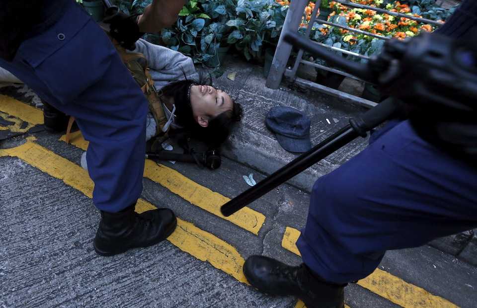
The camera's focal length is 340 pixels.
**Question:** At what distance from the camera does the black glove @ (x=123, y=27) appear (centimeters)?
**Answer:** ~118.7cm.

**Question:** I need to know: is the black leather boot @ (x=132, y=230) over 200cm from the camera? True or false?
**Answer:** False.

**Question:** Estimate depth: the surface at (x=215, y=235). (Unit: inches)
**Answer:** ~49.0in.

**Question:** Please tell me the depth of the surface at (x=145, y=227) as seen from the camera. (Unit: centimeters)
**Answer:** ~114.2cm.

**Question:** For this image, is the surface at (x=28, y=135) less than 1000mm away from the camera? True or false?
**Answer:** False.

